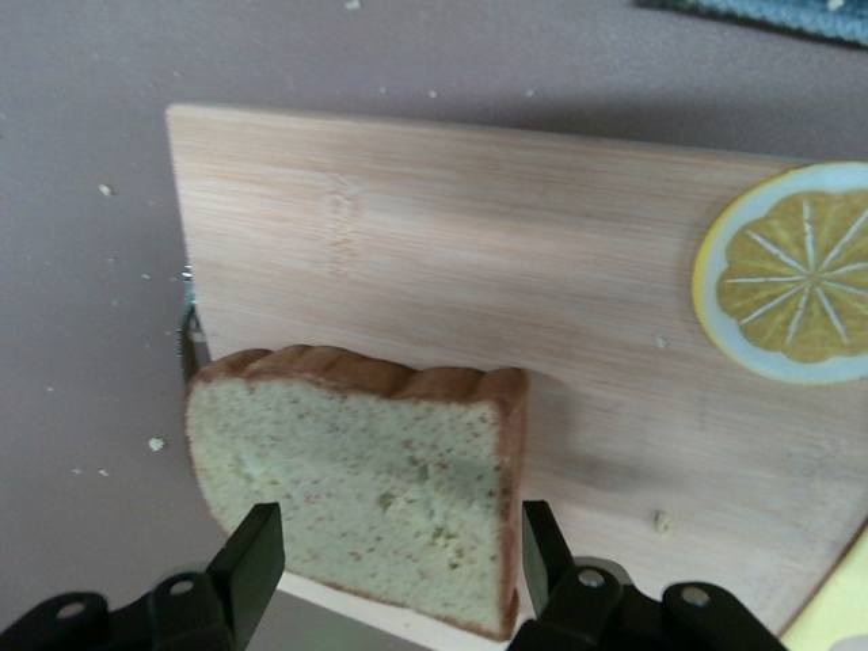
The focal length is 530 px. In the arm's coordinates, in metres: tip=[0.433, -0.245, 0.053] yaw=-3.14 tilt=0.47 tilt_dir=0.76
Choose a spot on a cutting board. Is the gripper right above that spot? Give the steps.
Cutting board: pixel (417, 244)
Spot straight below the gripper: (429, 469)
Offset right in the picture: about -0.010 m
Offset up in the picture: about 0.075 m
Picture right, in the arm's axes = (cos(yaw), sin(yaw)) = (cos(-3.14), sin(-3.14)) = (-1.000, -0.002)
Picture up, in the arm's axes = (-sin(yaw), cos(yaw)) = (0.002, -1.000)
Move = offset right * picture right + offset up * picture up = -0.010 * (-1.000, -0.002) + 0.075 * (0.002, -1.000) = (0.010, -0.075) m
New position = tip + move = (0.433, -0.245) + (0.010, -0.075) = (0.443, -0.320) m
Distance to move = sqrt(0.010^2 + (-0.075)^2) = 0.076 m
Lined up (within 0.02 m)? 0.076 >= 0.02, so no
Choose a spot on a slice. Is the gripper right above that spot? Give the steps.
Slice: pixel (389, 461)
Spot straight below the gripper: (429, 469)
Offset right in the picture: about -0.015 m
Offset up in the picture: about -0.001 m
Picture right, in the arm's axes = (cos(yaw), sin(yaw)) = (cos(-3.14), sin(-3.14)) = (-1.000, -0.002)
Picture up, in the arm's axes = (-sin(yaw), cos(yaw)) = (0.002, -1.000)
Move = offset right * picture right + offset up * picture up = -0.015 * (-1.000, -0.002) + (-0.001) * (0.002, -1.000) = (0.015, 0.001) m
New position = tip + move = (0.433, -0.245) + (0.015, 0.001) = (0.448, -0.244) m
Distance to move = sqrt(0.015^2 + 0.001^2) = 0.015 m
Lined up (within 0.02 m)? 0.015 < 0.02, so yes
